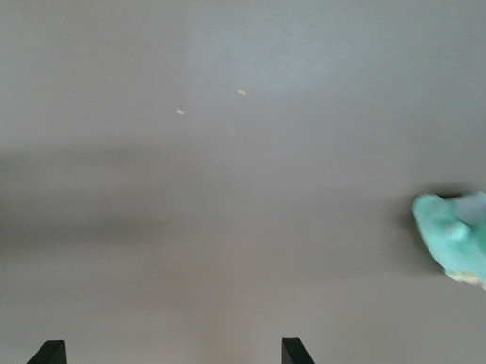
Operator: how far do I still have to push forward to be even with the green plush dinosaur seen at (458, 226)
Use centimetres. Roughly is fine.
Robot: 26 cm.
